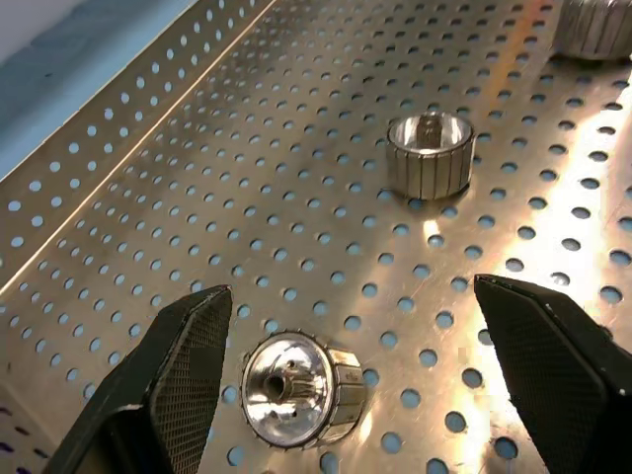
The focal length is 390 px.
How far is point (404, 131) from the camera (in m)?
0.18
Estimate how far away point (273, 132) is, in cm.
24.2
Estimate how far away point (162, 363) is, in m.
0.07
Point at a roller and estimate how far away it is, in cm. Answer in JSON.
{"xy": [301, 390], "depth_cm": 12.3}
